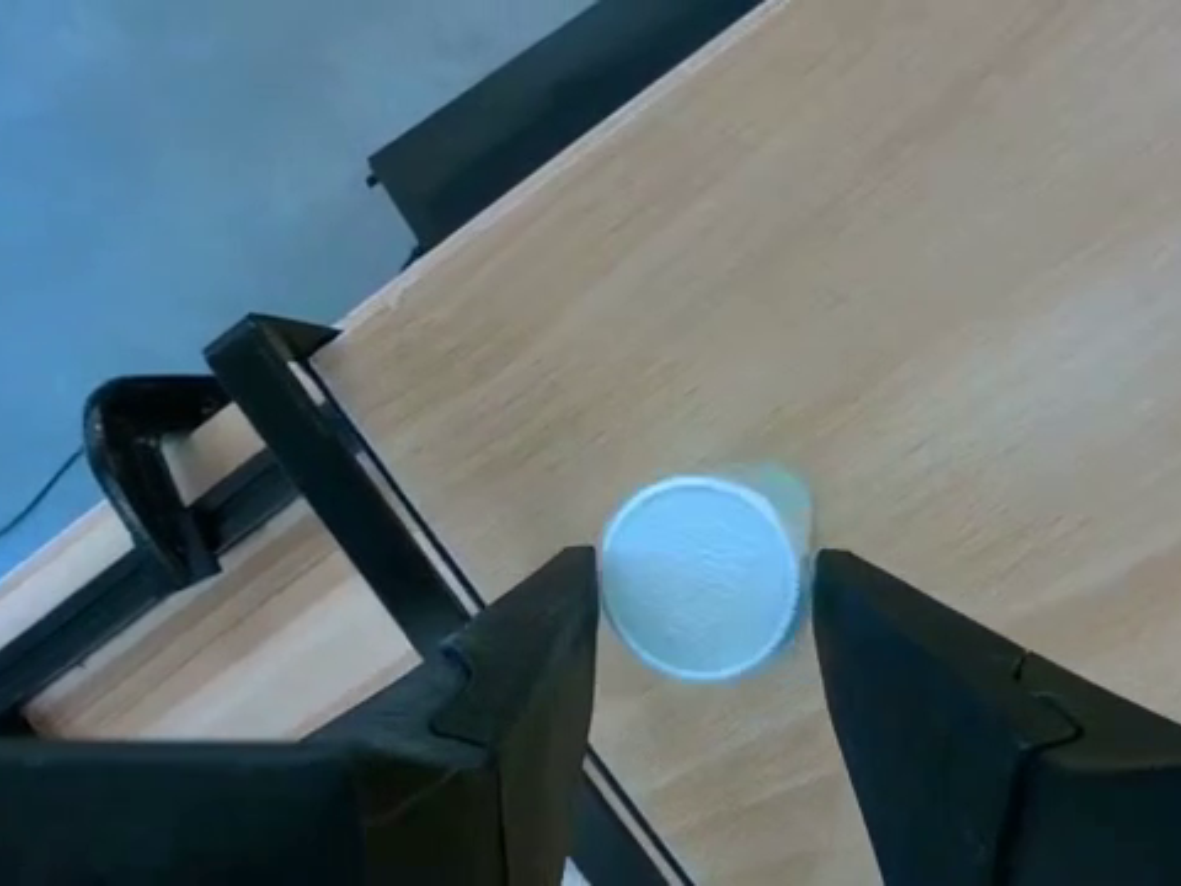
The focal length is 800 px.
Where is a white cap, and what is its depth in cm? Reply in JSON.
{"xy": [704, 537], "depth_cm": 10.1}
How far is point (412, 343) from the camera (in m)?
0.165
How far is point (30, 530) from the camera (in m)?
1.176
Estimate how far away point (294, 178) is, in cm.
112.1
